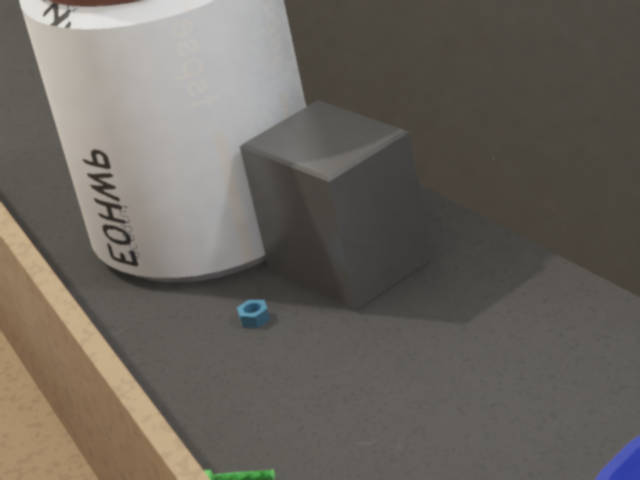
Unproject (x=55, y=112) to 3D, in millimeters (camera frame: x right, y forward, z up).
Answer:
(-92, 615, 44)

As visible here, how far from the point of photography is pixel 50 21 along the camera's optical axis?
0.584 m

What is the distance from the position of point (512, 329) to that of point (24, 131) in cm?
27.9

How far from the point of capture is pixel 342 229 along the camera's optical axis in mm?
577

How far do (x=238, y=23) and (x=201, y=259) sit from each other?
8.6cm

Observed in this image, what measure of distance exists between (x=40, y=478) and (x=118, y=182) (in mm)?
115

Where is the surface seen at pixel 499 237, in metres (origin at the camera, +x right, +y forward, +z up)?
(0.063, 0.617, 0.001)

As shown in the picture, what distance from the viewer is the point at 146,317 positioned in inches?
24.22

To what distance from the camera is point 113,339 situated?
607 mm

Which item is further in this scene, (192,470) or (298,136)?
(298,136)

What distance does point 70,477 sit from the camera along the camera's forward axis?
540mm

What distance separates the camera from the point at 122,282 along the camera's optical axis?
63.8 cm

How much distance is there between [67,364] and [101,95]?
0.120 metres

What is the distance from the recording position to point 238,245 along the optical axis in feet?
2.027

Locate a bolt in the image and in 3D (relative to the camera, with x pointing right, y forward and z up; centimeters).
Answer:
(242, 476), at (-2.3, 52.5, -7.0)

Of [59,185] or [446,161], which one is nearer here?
[59,185]

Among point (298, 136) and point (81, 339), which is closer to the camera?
point (81, 339)

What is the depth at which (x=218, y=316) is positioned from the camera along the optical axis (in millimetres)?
607
